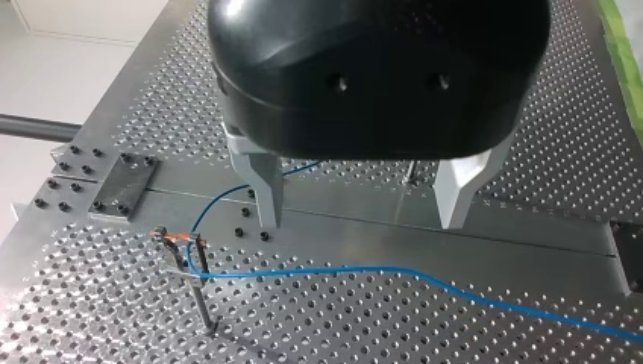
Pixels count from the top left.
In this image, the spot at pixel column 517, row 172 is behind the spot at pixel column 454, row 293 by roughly 12 cm.
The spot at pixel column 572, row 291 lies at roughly 52 cm from the camera.
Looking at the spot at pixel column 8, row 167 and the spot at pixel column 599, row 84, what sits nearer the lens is the spot at pixel column 599, row 84.
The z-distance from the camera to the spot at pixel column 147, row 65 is 73 cm.
